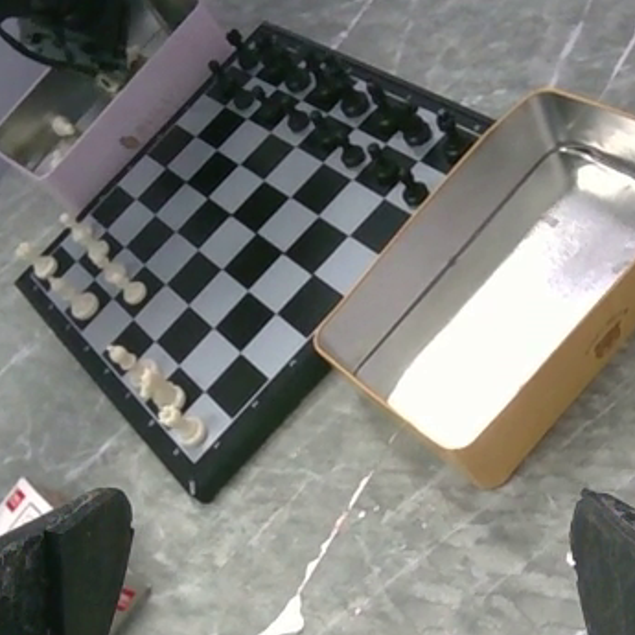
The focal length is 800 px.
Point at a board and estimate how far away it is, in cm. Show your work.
Position in the image: (236, 218)
Opposite edges: (110, 398), (390, 75)
Span in pixels = √((390 - 110)² + (398 - 75)²) = 427 px
True span ≈ 28.0 cm
Depth = focal length · true span / span in pixels = 800 · 28.0 / 427 = 52.5 cm
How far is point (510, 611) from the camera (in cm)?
36.2
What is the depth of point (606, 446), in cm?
37.7
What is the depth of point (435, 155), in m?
0.48
